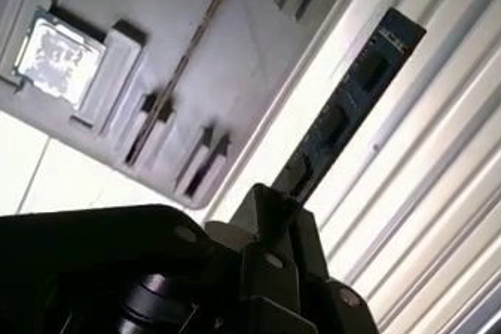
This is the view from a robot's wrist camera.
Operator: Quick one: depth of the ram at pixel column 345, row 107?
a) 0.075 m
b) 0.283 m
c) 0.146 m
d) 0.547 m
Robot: c
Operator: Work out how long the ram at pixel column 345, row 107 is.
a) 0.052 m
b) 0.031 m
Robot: a
